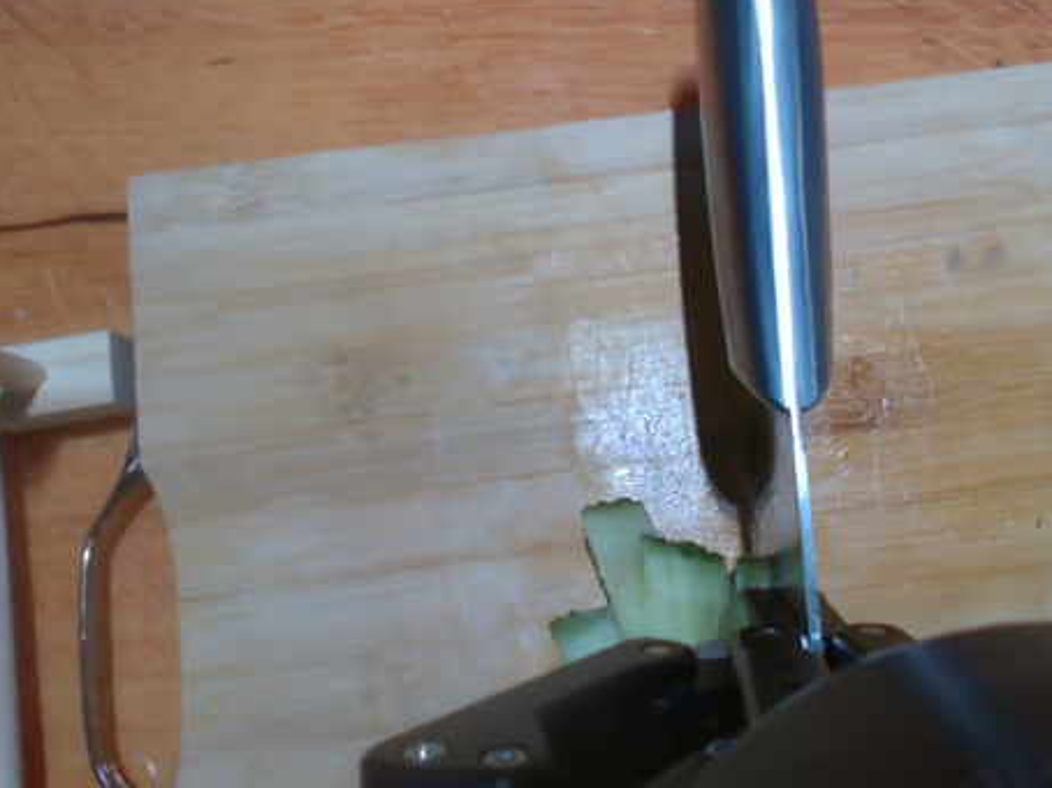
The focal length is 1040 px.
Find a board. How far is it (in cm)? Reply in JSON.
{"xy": [432, 367], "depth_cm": 26.9}
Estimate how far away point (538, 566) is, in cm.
25.9
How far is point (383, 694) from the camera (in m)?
0.254
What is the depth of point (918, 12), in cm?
30.2
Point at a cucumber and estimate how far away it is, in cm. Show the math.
Position in the image: (575, 624)
Edges: (555, 643), (613, 620)
Size in pixels = √((613 − 555)² + (643 − 620)²) = 62 px
True size ≈ 1.5 cm
Distance from the camera = focal length × true size / size in pixels = 1040 × 1.5 / 62 = 25.2 cm
